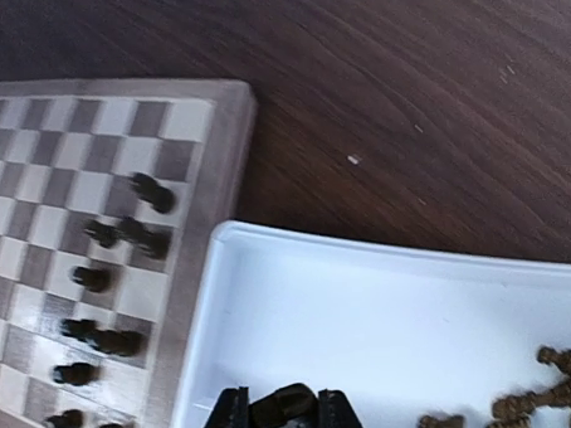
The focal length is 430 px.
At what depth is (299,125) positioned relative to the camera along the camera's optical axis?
0.997 feet

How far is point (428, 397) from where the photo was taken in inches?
9.13

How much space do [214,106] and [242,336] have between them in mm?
157

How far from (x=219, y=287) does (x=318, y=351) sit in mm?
71

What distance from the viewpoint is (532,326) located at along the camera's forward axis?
234 millimetres

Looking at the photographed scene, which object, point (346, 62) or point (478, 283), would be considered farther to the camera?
point (346, 62)

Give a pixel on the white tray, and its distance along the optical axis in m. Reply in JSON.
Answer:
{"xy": [408, 312], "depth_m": 0.250}

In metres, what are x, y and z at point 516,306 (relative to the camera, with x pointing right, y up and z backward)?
(0.146, -0.060, -0.240)

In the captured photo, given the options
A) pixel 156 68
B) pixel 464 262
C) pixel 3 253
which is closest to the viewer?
pixel 464 262

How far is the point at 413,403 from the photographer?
9.14 inches

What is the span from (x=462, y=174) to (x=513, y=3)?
0.620ft

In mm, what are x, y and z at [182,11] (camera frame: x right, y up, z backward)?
(-96, 187, -359)

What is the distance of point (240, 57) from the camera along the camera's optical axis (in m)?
0.332

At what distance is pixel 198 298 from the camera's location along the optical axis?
24.9 cm

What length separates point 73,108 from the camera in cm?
30.9

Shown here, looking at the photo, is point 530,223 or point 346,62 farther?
point 346,62

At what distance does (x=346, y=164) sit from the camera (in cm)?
29.0

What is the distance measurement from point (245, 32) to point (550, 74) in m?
0.260
